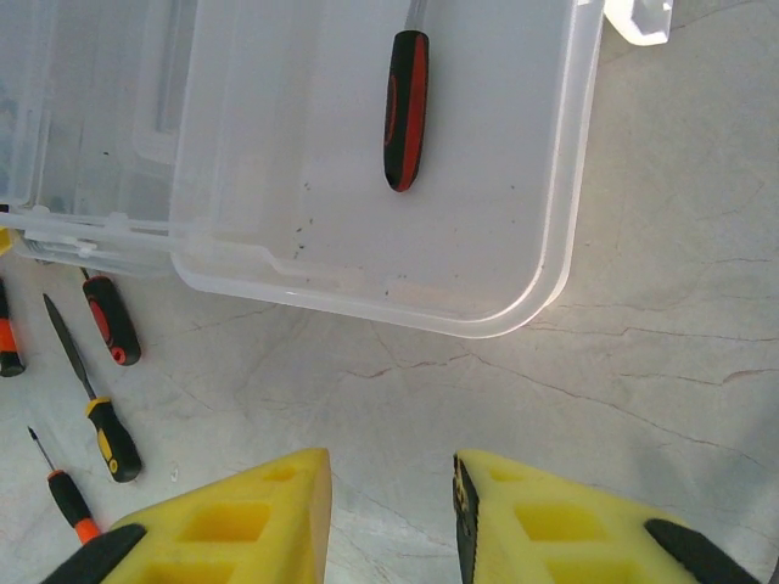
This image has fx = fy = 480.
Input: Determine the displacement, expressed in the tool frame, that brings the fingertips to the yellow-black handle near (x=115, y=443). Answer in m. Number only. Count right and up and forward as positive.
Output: -0.172, -0.145, 0.159
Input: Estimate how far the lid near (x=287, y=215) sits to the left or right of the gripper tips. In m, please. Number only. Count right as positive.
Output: -0.054
